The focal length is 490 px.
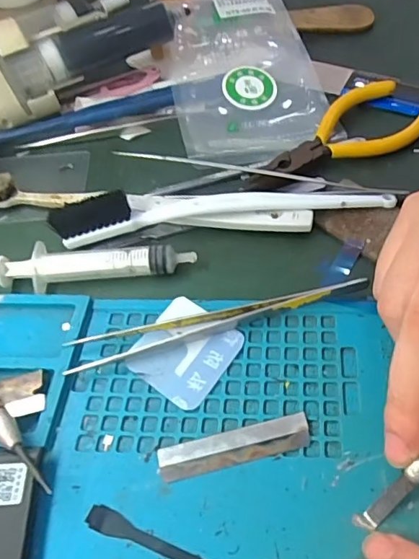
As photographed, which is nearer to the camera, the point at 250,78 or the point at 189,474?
the point at 189,474

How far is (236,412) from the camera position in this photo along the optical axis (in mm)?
197

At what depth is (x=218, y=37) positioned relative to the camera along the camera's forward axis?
0.335 m

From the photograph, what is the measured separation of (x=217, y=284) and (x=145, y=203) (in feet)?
0.197

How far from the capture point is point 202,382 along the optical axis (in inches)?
8.13

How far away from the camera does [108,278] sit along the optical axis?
24.4 centimetres

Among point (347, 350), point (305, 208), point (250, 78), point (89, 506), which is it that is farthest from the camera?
point (250, 78)

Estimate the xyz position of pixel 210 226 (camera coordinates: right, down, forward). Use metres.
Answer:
(0.002, -0.027, 0.253)

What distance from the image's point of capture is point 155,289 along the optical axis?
238 millimetres

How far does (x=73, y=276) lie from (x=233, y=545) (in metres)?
0.137

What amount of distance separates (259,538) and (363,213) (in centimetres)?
15.7

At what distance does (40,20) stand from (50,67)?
9.8 cm

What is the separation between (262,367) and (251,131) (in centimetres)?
15.4

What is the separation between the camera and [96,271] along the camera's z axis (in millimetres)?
240

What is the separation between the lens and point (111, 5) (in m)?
0.382

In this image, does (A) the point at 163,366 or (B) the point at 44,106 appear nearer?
(A) the point at 163,366

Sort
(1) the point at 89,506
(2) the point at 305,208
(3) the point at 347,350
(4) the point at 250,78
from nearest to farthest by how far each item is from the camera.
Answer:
1. (1) the point at 89,506
2. (3) the point at 347,350
3. (2) the point at 305,208
4. (4) the point at 250,78

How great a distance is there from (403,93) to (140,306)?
0.212 meters

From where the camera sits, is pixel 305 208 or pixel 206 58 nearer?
pixel 305 208

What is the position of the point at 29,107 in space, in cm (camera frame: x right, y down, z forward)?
(-10.5, -10.2, 30.9)

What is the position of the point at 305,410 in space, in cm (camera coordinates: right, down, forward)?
(3.9, 5.2, 19.3)

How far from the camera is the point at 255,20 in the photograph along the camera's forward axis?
0.341 meters

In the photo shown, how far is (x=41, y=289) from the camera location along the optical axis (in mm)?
244
